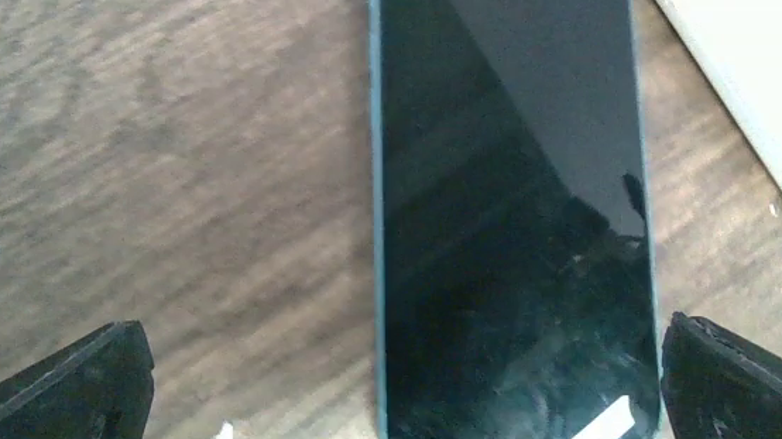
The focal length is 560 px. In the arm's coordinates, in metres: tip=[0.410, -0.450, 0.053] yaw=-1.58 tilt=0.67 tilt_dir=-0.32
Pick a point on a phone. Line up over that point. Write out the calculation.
Phone: pixel (517, 323)
Spot straight below the gripper: (373, 332)
Gap right in the image ≈ 0.034 m
Gap up in the image ≈ 0.000 m
Image right, in the arm's axes = (cos(yaw), sin(yaw)) = (cos(-1.58), sin(-1.58)) = (-0.009, -1.000)
Image up, in the arm's axes = (-sin(yaw), cos(yaw)) = (1.000, -0.009)
Move = gap right * image right + gap up * image up = 0.034 * (-0.009, -1.000) + 0.000 * (1.000, -0.009) = (0.000, -0.034) m
New position = tip + move = (0.410, -0.450) + (0.000, -0.034) = (0.410, -0.484) m
Distance to move = sqrt(0.000^2 + (-0.034)^2) = 0.034 m
Lined up before the move (within 0.02 m)? 0.034 >= 0.02, so no
